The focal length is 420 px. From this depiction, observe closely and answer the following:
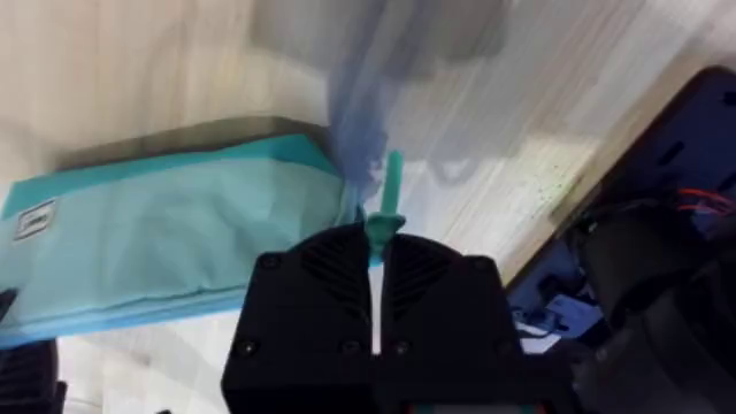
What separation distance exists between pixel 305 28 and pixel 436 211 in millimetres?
134

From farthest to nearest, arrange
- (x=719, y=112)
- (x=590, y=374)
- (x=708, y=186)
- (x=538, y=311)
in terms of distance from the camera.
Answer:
(x=538, y=311)
(x=708, y=186)
(x=719, y=112)
(x=590, y=374)

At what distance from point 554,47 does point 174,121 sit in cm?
21.5

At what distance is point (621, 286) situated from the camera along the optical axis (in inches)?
8.34

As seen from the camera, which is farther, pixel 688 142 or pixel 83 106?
pixel 83 106

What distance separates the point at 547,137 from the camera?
0.236 m

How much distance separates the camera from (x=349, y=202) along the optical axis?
8.69 inches

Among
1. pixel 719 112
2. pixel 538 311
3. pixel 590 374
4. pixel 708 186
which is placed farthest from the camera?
pixel 538 311

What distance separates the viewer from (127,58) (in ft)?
0.757

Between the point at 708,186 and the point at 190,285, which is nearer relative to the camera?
the point at 190,285

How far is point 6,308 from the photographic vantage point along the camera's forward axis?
21.9cm

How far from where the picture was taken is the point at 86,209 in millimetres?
237

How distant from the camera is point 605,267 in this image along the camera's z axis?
22.8 cm

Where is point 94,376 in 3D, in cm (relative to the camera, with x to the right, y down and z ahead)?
(-28.7, 18.1, 43.3)

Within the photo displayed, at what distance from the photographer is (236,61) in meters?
0.227

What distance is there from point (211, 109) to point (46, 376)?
0.574ft

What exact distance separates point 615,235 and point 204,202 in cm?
22.5

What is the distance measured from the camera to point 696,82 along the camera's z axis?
0.686ft

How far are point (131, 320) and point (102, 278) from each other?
1.04 inches

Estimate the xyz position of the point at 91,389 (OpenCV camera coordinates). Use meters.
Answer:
(-0.301, 0.201, 0.448)

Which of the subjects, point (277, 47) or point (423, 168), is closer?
point (277, 47)

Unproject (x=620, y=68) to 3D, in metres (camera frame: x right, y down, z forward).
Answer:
(0.124, -0.067, 0.211)
